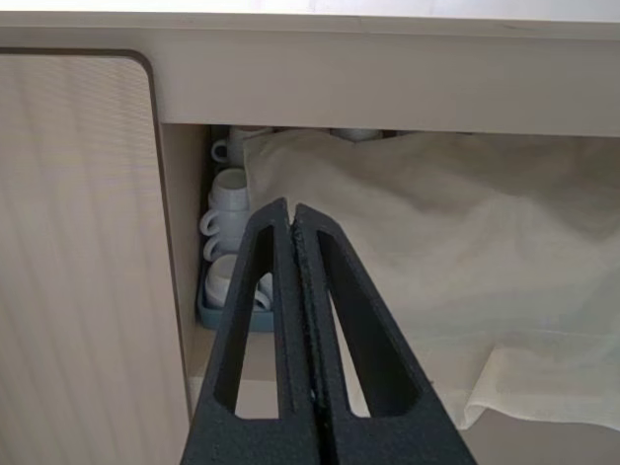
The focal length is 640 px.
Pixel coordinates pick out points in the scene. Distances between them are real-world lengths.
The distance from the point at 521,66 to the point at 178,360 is 50.5cm.
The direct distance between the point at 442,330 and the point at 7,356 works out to 56.5cm.
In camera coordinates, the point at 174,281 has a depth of 70.5cm.
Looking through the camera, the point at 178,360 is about 78.7cm away.
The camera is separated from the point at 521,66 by 54.6cm.
